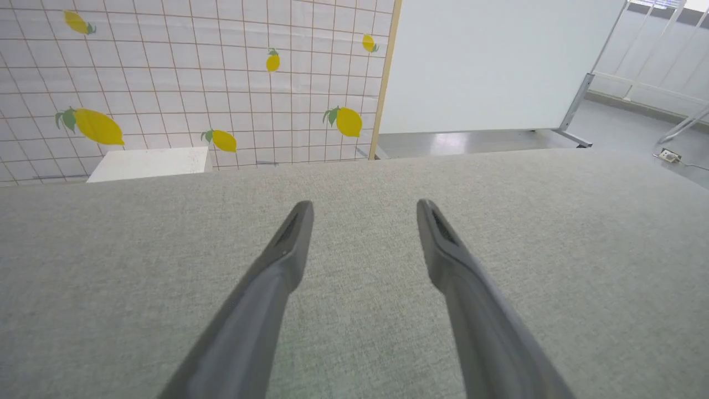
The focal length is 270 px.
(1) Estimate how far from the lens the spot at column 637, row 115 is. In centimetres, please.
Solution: It's 211.8 cm away.
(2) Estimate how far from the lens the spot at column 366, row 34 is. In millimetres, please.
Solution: The camera is 651 mm from the spot at column 366, row 34.
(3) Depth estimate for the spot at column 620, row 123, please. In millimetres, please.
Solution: Close to 1850 mm.
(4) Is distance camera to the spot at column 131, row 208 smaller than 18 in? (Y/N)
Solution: Y
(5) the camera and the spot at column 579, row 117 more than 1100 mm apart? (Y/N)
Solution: Y
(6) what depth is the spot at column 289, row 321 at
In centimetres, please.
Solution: It's about 13.1 cm away.
